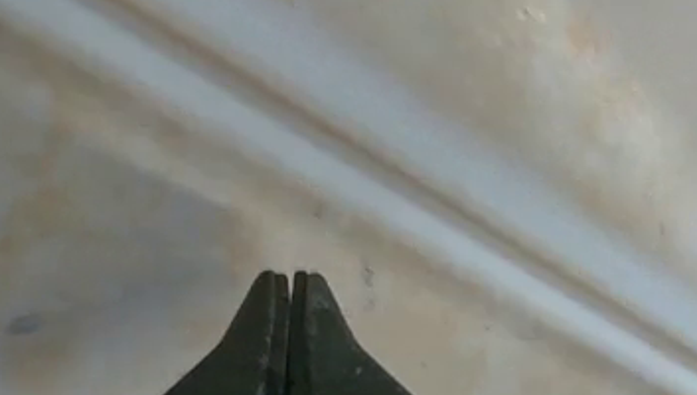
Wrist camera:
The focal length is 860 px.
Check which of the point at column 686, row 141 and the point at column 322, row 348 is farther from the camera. the point at column 686, row 141
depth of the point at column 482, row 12 roughly 173 millimeters
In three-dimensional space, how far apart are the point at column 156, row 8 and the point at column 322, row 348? roughly 66 millimeters
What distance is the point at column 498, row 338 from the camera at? roughly 203 millimeters
